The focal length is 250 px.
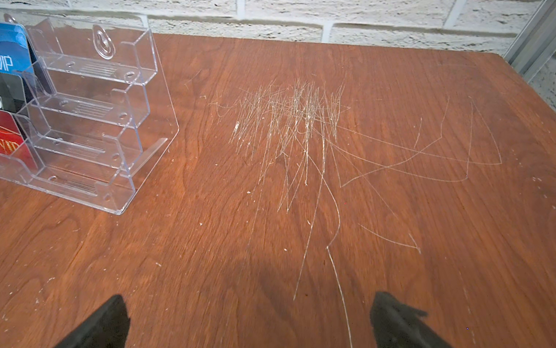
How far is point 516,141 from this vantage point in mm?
263

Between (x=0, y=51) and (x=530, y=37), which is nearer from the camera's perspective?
(x=0, y=51)

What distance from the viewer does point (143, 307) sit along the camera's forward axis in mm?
151

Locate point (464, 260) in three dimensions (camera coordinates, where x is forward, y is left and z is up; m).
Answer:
(0.186, -0.126, -0.055)

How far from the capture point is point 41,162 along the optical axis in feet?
0.667

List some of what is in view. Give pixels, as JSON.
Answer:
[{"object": "clear rack", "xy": [94, 111]}]

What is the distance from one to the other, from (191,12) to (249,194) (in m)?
0.326

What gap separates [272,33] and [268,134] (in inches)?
8.98

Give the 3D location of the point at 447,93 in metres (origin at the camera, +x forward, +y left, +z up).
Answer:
(0.306, -0.193, 0.088)

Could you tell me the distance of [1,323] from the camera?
0.138m

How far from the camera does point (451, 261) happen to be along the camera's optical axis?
0.185 meters

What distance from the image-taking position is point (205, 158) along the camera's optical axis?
225mm

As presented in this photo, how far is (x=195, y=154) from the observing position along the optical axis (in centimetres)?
22.8

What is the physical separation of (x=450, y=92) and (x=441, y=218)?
0.174 m

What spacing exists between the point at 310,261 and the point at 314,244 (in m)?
0.013

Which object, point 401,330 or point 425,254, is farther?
point 425,254

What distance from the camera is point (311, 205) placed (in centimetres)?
20.3

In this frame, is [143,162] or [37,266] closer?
[37,266]
